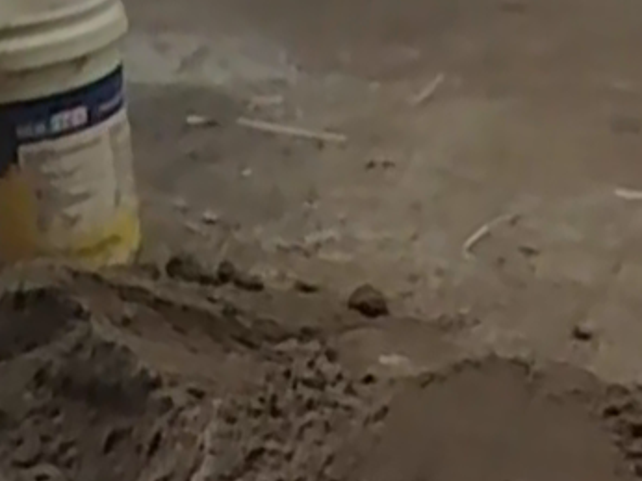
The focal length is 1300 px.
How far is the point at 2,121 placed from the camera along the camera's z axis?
1632 mm

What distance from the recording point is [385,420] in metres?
0.893

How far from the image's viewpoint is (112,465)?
1.325 meters

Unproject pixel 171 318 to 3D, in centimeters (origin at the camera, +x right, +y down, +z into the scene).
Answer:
(-17.4, 9.1, 152.7)

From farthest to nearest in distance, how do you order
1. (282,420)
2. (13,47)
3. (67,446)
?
(13,47), (67,446), (282,420)

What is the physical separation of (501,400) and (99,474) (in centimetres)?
58.1

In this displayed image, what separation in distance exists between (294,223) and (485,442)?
1.095 metres

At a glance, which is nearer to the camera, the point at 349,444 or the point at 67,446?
the point at 349,444

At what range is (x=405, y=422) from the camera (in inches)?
35.01

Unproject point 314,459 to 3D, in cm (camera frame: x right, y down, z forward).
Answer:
(-0.4, 15.1, 89.6)

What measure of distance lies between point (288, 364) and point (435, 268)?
2.438ft

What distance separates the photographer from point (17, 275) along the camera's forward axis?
4.942 ft

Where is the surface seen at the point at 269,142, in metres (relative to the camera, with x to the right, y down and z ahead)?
(-0.086, -0.166, 2.209)

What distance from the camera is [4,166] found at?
1652 mm

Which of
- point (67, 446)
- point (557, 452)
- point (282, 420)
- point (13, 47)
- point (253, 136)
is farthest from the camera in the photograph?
point (253, 136)

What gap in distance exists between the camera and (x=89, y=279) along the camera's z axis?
4.887ft

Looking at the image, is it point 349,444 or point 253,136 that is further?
point 253,136

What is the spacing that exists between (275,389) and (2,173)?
2.468 feet

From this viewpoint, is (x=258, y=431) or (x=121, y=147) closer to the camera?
(x=258, y=431)

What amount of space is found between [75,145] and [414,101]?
789 mm

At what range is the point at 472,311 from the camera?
1.657m

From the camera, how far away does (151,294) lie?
155.6 centimetres

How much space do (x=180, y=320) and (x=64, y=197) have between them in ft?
0.946
